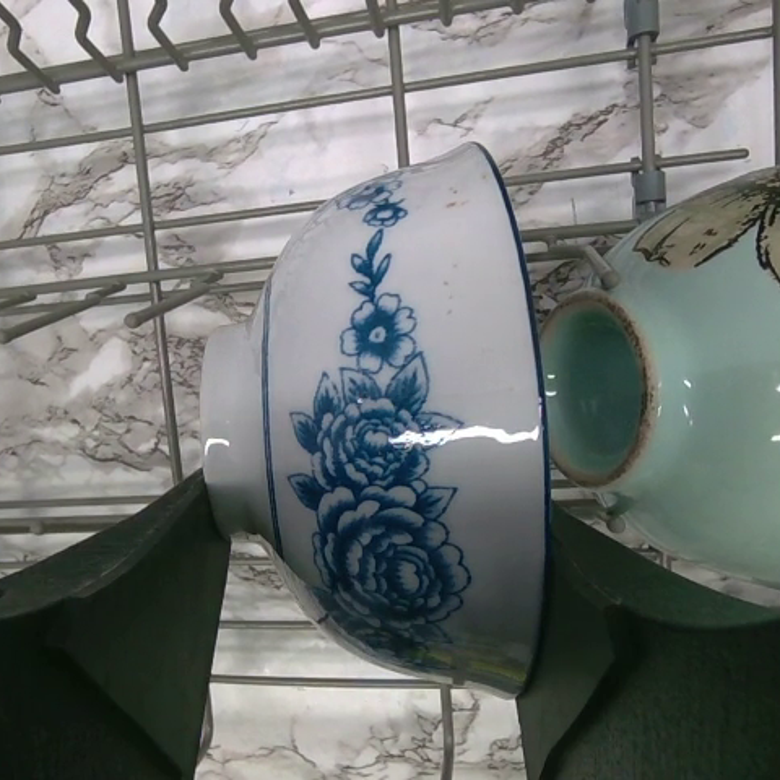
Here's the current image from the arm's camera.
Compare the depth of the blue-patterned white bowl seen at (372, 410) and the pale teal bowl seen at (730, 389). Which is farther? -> The pale teal bowl
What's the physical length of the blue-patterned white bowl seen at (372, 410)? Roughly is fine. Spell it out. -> Ninety-three millimetres
